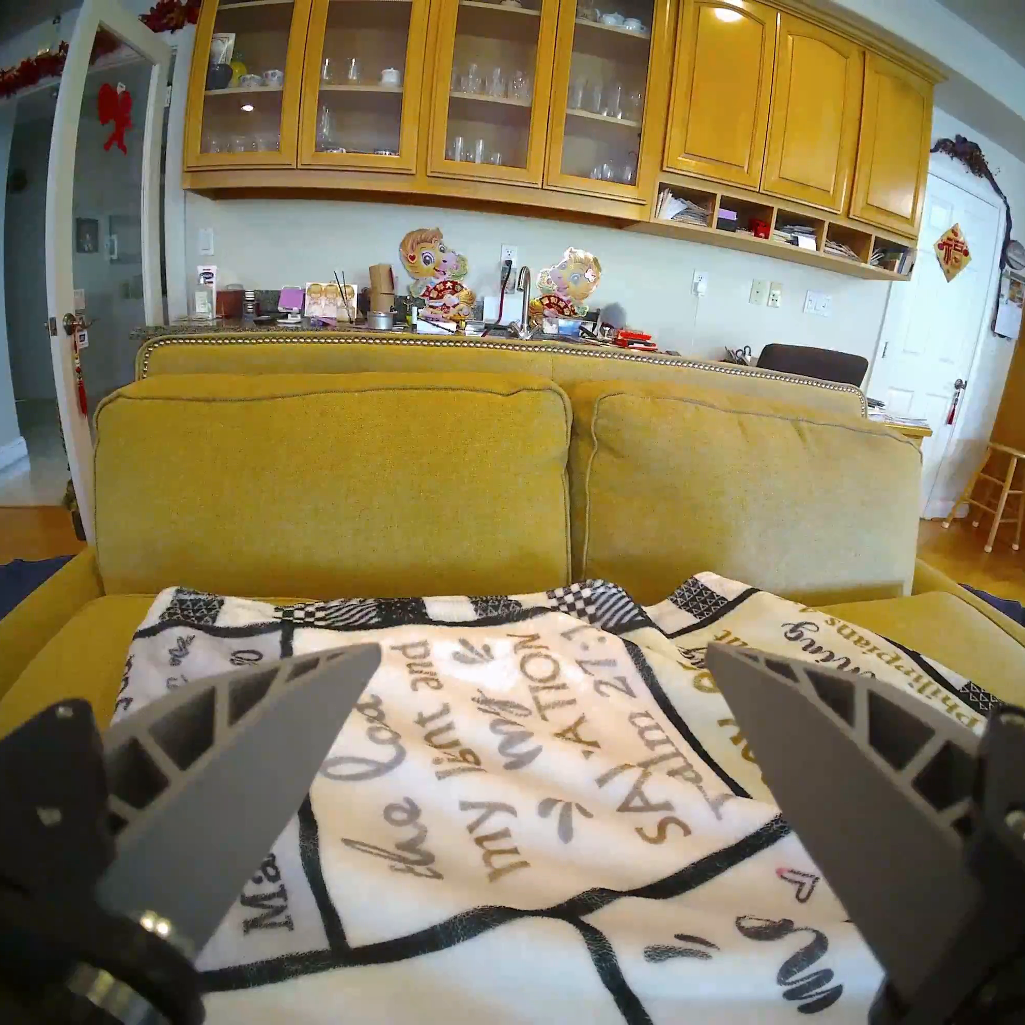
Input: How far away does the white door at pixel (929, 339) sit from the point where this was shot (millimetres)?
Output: 2552 millimeters.
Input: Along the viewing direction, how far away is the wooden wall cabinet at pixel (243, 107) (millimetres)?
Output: 1447 millimeters.
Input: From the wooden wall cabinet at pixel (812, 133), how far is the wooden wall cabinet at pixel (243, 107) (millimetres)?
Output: 2185 millimeters.
